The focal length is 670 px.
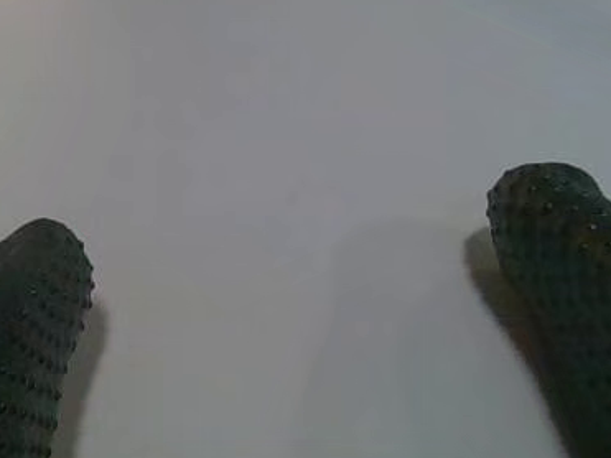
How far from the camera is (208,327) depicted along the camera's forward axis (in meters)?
0.113

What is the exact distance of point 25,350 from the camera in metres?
0.073

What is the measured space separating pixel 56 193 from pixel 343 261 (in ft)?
0.212

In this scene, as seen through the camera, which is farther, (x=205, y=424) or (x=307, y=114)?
(x=307, y=114)

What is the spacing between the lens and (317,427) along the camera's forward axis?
0.332 feet

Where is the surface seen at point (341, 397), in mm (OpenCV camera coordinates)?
(5, 25, 104)

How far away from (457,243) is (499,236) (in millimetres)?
22

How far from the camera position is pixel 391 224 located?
126mm

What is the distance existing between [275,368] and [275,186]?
4.1 cm

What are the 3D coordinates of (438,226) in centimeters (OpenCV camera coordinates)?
(2.4, -0.1, 12.5)

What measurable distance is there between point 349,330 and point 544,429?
3.1 cm

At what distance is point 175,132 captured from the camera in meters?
0.151

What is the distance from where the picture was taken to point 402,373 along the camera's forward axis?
0.106 meters

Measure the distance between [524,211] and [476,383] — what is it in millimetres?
28

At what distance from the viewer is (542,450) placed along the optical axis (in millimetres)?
96

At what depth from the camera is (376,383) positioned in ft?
0.345

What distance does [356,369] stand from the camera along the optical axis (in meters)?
0.107

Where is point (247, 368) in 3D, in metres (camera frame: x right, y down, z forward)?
(-0.009, 0.022, 0.108)

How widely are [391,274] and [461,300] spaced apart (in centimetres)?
1.2

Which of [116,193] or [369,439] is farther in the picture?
[116,193]
